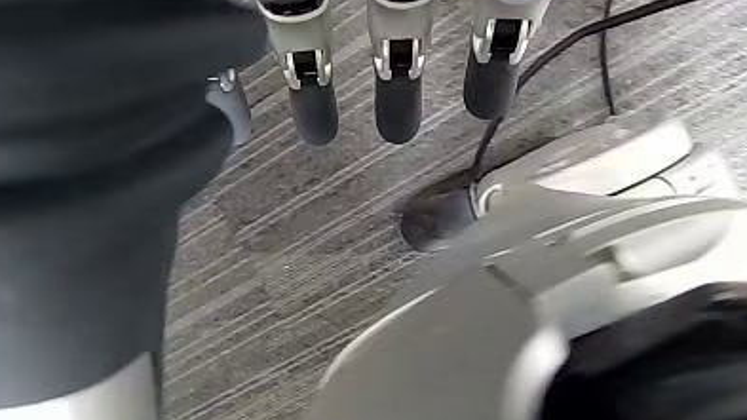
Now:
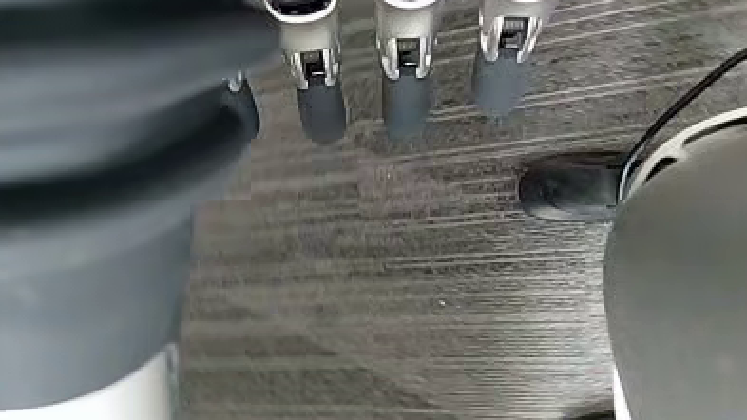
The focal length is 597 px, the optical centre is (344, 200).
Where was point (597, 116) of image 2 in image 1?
[438, 144]
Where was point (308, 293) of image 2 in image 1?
[265, 405]
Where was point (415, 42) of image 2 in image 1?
on the gripper
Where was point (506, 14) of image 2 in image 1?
on the gripper
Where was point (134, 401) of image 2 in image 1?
on the gripper
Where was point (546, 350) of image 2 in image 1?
hidden
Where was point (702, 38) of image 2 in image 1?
hidden
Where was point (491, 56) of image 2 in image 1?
on the gripper
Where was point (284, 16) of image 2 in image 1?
on the gripper
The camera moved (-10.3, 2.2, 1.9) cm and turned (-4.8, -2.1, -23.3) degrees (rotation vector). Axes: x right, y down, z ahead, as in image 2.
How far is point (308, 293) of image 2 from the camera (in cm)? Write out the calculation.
Match in image 1: (265, 405)
Lens distortion: small
With the camera's turn undone = (265, 405) rotated by (4.8, 2.1, 23.3) degrees = (226, 309)
Disparity in x = 226 - 308 = -82 px
Pixels from centre = 226 - 344 = -118 px
Depth = (focal length × move right - pixels from centre × move ahead) / disparity = (597 × (-10.3) - (-118) × 1.9) / (-82) = (-6149.1 - (-224.2)) / (-82) = -5924.9 / (-82) = 72.3 cm
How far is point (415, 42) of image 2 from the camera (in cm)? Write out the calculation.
Match in image 1: it moves with the camera, so can't triangulate
Estimated depth ≈ 15.8 cm
